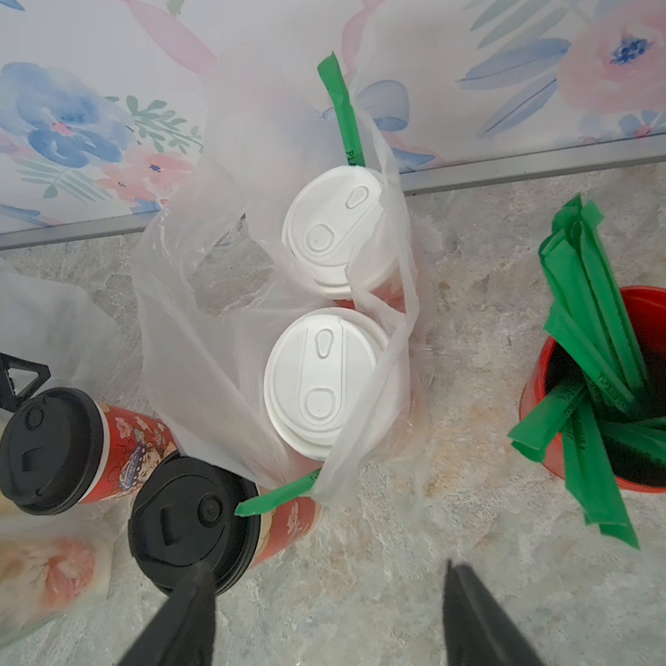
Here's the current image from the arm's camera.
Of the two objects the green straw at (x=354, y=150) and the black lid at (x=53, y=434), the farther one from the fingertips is the black lid.
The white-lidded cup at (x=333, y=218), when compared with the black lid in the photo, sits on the right.
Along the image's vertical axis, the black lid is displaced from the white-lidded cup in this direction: down.
